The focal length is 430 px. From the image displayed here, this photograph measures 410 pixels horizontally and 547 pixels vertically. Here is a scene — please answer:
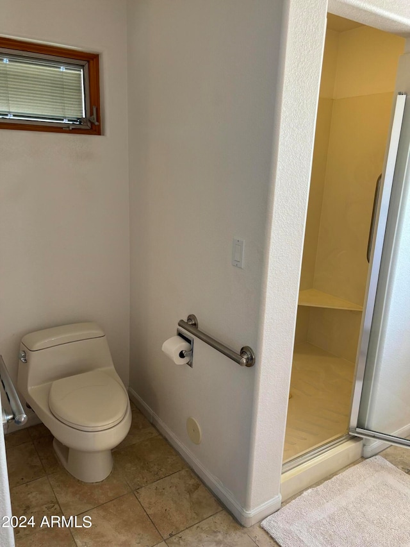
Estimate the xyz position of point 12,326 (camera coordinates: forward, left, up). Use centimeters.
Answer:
(233, 105, -29)

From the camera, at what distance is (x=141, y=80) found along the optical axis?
225cm

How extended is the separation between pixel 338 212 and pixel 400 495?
6.33ft

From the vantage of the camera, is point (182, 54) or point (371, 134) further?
point (371, 134)

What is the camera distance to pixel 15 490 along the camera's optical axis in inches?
79.8

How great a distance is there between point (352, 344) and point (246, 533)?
5.98 feet

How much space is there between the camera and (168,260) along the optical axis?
2.21m

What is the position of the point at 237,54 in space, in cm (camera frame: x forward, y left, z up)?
(158, -12, 81)

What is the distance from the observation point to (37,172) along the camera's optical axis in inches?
87.6

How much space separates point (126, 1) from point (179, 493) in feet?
8.35

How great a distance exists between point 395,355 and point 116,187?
71.5 inches

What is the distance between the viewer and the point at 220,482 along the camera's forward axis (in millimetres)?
2006

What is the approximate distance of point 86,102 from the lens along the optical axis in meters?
2.37

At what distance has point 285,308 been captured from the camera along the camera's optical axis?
1.68 m

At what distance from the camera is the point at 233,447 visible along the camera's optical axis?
1.89 m

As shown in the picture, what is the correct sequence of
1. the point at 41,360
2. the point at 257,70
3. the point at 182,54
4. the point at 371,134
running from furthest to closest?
the point at 371,134 → the point at 41,360 → the point at 182,54 → the point at 257,70

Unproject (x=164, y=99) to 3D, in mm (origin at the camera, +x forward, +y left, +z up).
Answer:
(2070, 198, 846)

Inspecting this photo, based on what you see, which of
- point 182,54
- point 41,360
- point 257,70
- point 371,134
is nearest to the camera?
point 257,70

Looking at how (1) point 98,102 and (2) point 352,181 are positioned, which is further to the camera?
(2) point 352,181

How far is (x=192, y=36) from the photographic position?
1.81 meters

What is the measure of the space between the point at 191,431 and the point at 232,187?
4.15ft

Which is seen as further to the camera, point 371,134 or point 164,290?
point 371,134

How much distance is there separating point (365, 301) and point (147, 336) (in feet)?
4.06
